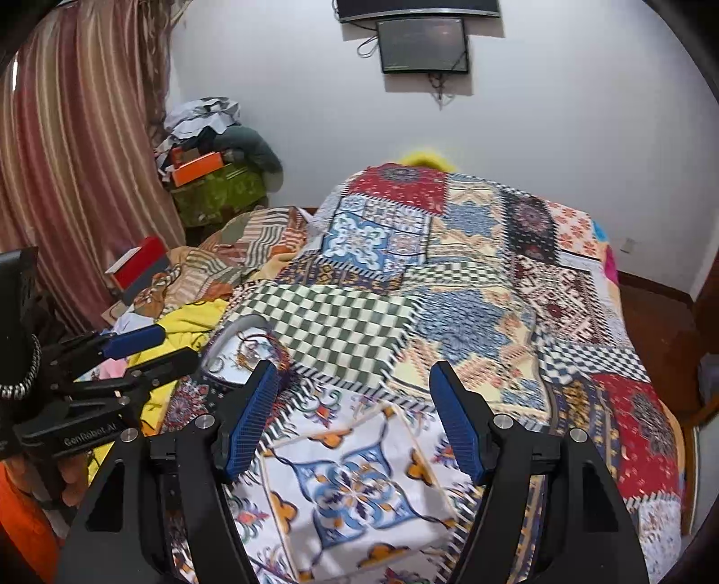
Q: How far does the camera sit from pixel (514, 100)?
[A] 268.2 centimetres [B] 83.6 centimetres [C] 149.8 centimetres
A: [B]
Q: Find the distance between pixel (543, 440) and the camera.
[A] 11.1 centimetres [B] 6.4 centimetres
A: [B]
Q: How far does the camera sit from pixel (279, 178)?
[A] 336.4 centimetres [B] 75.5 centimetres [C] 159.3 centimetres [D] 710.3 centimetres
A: [C]
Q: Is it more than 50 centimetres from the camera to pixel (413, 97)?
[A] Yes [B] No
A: [A]
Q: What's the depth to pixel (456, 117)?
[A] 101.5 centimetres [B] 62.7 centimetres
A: [A]
